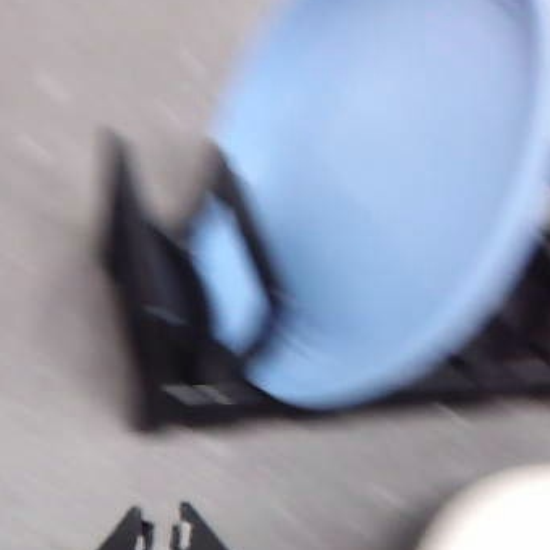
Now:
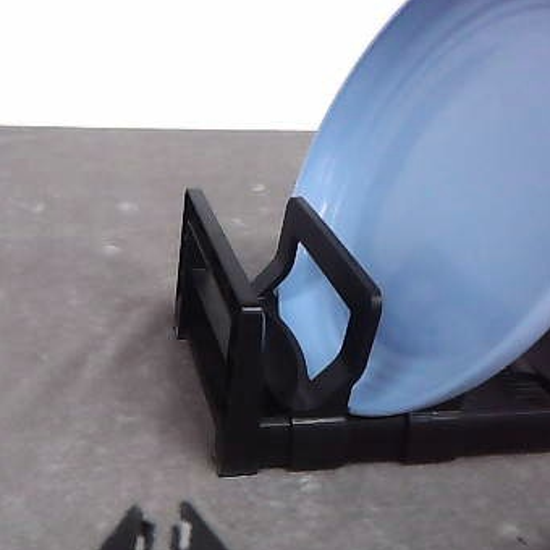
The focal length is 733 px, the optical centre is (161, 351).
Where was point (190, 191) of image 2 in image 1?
[117, 135]
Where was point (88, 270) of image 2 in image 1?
[12, 179]
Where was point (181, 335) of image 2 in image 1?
[106, 269]
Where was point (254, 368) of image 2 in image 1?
[169, 359]
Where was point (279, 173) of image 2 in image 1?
[217, 43]
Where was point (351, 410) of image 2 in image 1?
[256, 383]
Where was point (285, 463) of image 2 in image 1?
[194, 423]
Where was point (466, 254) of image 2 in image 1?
[375, 248]
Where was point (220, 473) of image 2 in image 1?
[135, 434]
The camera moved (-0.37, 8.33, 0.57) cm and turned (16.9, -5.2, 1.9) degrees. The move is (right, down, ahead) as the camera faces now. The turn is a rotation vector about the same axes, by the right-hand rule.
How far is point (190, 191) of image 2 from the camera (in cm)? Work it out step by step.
In image 1: (117, 135)
Lens distortion: small
With the camera's turn undone = (117, 135) rotated by (-16.9, 5.2, -1.9) degrees = (181, 358)
Shift in y = 358 - 191 = 167 px
Pixels from centre = 358 - 351 = 7 px
Depth = (focal length * move down - pixels from centre * move ahead) / shift = (733 * 8.33 - 7 * 0.57) / 167 = (6105.89 - 3.99) / 167 = 6101.9 / 167 = 36.5 cm
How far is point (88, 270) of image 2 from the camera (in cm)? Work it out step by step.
In image 1: (12, 179)
Lens distortion: small
With the camera's turn undone = (12, 179) rotated by (-16.9, 5.2, -1.9) degrees = (81, 403)
Shift in y = 403 - 270 = 133 px
Pixels from centre = 403 - 351 = 52 px
Depth = (focal length * move down - pixels from centre * move ahead) / shift = (733 * 8.33 - 52 * 0.57) / 133 = (6105.89 - 29.64) / 133 = 6076.25 / 133 = 45.7 cm
